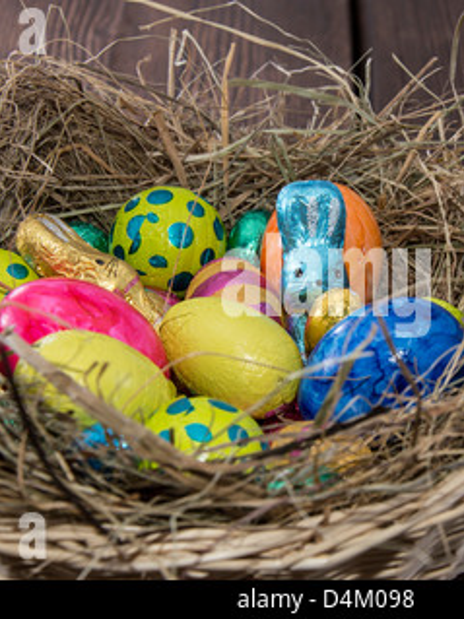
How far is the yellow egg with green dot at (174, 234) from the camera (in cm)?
55.6
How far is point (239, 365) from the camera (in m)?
0.494
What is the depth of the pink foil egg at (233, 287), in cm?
53.6
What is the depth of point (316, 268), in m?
0.536
